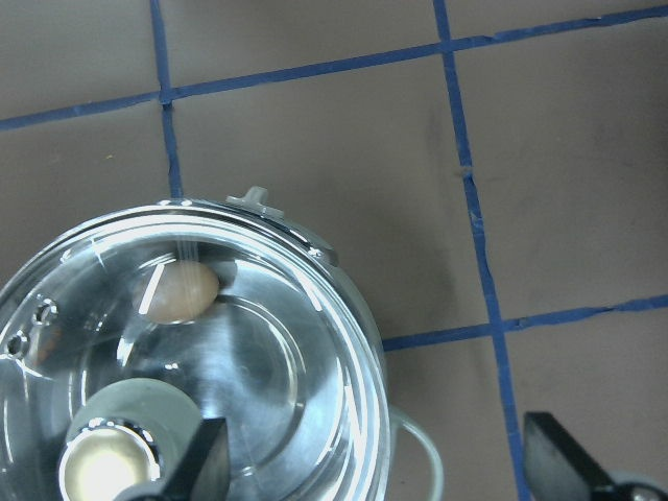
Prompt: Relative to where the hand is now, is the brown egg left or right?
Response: The answer is left.

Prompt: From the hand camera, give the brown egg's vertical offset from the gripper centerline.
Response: 1.4 cm up relative to the gripper axis.

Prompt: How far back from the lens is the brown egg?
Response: That's 33.1 cm.

